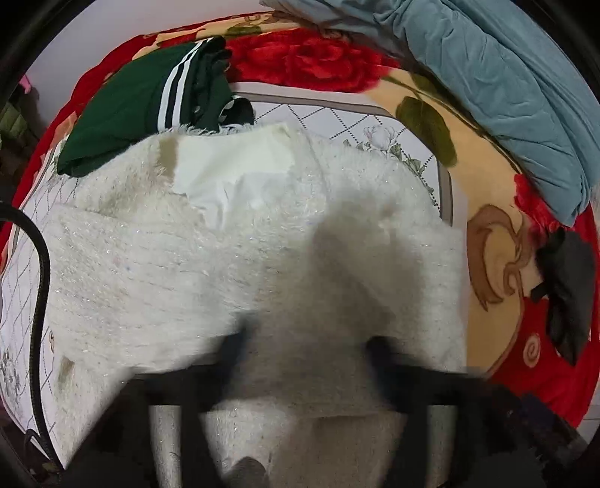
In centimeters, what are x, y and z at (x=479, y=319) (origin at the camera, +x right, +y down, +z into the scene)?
(23.0, 8.7, 22.6)

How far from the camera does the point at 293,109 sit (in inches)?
12.15

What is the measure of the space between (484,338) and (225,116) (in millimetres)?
461

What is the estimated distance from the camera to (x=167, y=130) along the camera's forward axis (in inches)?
9.10

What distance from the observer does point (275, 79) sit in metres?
0.336

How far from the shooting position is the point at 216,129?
25.2 cm

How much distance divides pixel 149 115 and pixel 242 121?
0.459ft

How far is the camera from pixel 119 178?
0.660 ft

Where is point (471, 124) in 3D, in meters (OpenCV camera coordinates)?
(0.350, -0.269, 0.326)

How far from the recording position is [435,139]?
315 mm

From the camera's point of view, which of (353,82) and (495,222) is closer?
(495,222)

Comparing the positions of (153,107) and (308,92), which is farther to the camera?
(308,92)

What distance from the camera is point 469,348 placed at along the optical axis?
0.215 m

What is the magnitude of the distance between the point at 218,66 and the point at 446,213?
0.405 metres

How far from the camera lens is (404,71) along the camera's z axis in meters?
0.350

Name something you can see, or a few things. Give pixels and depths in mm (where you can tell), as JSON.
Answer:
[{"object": "blue-grey quilt", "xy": [506, 83]}, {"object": "white checked sheet", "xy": [338, 124], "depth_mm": 301}, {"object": "fluffy white jacket", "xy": [195, 240]}]

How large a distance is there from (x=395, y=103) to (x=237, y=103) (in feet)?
0.927
